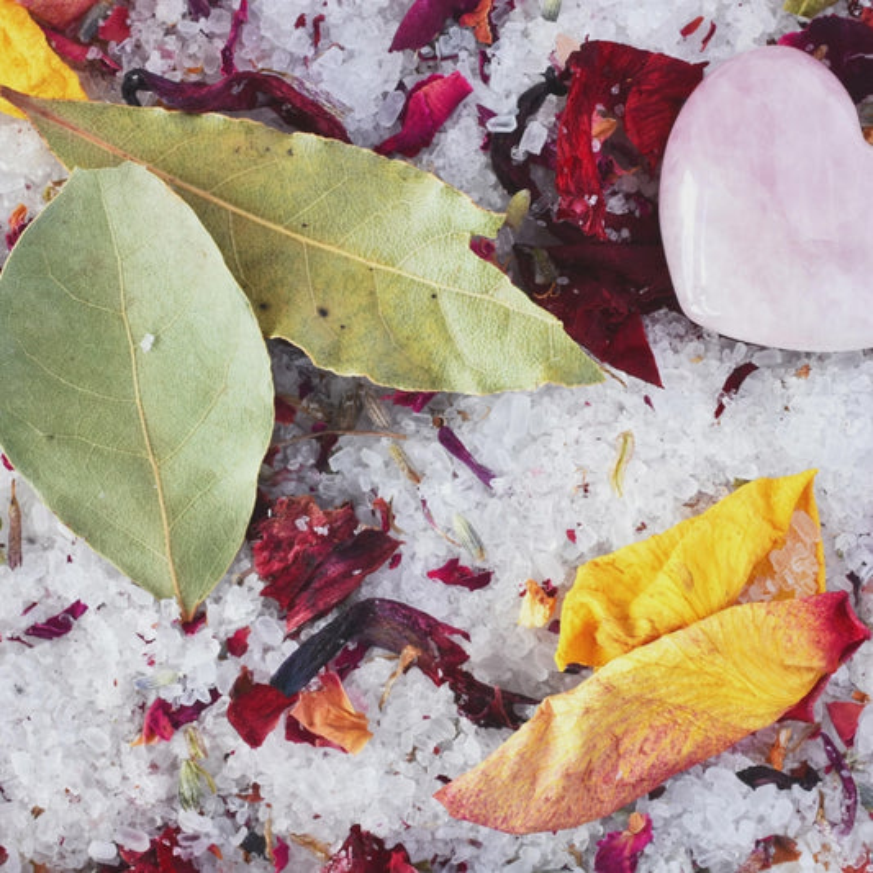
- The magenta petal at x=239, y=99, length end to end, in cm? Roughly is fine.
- The length of the magenta petal at x=239, y=99 is about 3 centimeters.
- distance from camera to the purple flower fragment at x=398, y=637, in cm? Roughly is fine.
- The purple flower fragment at x=398, y=637 sits 21 centimeters from the camera.
